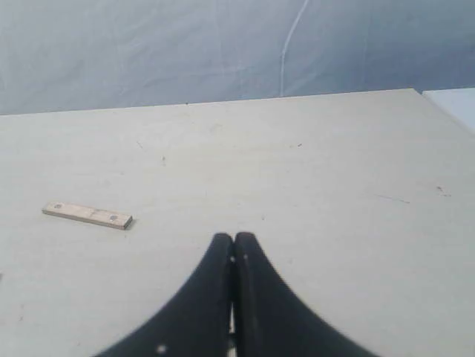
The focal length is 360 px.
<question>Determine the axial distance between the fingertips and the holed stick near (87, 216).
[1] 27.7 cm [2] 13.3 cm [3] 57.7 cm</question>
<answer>1</answer>
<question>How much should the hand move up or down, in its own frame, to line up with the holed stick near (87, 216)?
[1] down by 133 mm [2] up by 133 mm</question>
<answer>1</answer>
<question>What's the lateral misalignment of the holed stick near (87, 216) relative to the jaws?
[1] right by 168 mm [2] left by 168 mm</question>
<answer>2</answer>
